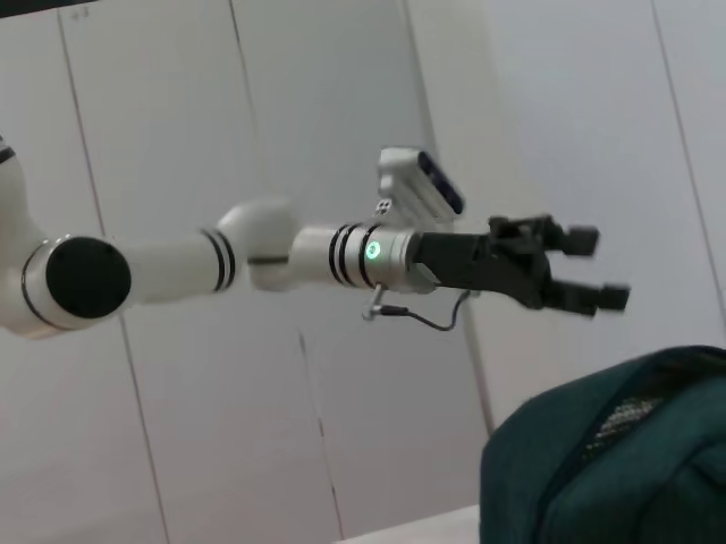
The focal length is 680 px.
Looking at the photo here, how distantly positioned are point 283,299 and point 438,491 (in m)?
0.566

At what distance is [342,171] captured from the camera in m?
1.550

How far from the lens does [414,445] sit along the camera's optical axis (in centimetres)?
157.4

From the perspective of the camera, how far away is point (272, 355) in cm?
154.3

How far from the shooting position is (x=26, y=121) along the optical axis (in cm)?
149.4

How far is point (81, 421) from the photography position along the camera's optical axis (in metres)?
1.511

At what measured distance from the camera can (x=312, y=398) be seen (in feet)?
5.094

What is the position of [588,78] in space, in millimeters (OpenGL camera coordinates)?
(277, 250, -880)

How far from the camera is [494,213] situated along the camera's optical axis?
1.299 metres

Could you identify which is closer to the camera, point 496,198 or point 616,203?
point 616,203

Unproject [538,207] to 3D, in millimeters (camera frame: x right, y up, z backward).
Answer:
(264, 105, -1082)

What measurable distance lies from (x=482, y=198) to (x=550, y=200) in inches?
11.85

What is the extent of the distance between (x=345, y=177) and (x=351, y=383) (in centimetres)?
46.9

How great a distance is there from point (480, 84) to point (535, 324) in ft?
1.447

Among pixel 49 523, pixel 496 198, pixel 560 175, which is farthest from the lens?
pixel 49 523

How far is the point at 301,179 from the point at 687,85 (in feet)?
3.142

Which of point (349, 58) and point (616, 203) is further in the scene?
point (349, 58)

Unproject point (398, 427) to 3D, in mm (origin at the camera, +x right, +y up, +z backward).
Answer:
(65, -350, -1570)

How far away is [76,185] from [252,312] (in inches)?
18.40

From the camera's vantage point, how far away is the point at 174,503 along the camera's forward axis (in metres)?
1.532

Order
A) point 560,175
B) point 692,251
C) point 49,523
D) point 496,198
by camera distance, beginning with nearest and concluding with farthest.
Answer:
1. point 692,251
2. point 560,175
3. point 496,198
4. point 49,523

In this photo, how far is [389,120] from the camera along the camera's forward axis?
1556mm
